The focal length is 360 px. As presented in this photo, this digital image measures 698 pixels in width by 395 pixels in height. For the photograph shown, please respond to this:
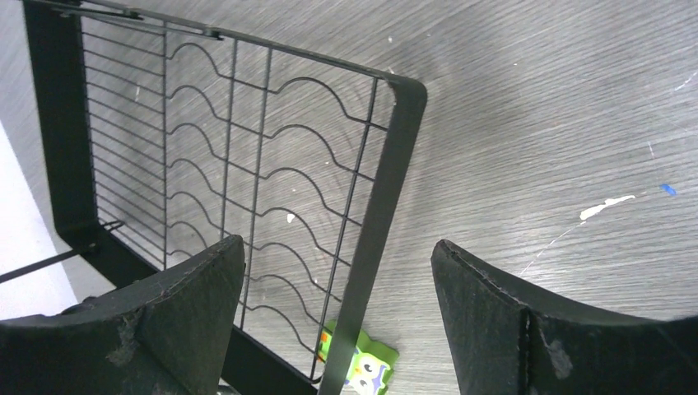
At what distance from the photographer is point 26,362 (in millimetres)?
50

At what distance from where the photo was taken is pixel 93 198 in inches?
18.23

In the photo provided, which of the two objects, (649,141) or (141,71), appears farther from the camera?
(141,71)

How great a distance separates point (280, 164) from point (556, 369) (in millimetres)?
275

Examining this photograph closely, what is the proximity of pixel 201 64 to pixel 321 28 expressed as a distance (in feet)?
0.439

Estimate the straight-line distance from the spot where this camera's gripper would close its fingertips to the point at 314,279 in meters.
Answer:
0.188

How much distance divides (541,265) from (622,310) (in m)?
0.049

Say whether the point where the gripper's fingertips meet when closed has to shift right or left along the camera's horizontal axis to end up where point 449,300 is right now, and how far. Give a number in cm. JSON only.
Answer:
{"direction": "right", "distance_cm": 4.0}

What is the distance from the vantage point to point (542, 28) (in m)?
0.193

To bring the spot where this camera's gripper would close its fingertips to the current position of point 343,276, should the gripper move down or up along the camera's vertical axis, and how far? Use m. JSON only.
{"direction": "down", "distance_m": 0.047}

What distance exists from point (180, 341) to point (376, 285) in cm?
21.8

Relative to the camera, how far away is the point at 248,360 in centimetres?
33.6

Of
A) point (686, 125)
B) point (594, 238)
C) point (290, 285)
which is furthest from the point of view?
point (290, 285)

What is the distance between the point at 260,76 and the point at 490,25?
18.3 cm

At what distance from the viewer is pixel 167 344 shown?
0.274ft

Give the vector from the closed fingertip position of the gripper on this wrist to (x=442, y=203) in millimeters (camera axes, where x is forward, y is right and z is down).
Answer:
(98, 71, -17)

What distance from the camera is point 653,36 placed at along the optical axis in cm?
17.1

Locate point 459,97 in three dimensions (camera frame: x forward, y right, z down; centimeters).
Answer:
(22.4, 7.2, -6.6)

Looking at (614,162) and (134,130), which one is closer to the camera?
(614,162)

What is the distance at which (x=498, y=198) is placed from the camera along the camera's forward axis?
0.745 feet

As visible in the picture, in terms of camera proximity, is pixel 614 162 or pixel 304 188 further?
pixel 304 188

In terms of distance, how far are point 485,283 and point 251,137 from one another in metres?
0.271

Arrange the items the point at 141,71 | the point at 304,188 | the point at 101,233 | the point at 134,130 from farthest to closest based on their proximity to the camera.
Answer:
the point at 101,233, the point at 134,130, the point at 141,71, the point at 304,188

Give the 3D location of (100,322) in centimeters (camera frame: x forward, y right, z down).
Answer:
(6.1, -4.2, 2.1)

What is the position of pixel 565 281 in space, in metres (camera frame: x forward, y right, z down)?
(0.219, 0.137, 0.049)

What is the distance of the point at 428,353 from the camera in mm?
285

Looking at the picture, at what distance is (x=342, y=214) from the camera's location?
29.3 cm
